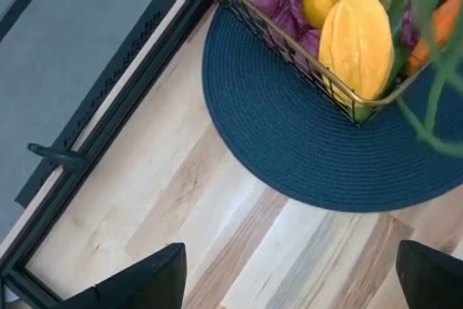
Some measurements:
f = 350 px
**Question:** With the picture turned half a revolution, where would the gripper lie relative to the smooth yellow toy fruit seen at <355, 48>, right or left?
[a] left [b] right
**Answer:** [b]

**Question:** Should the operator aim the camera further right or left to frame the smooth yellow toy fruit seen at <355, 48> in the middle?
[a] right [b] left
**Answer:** [a]

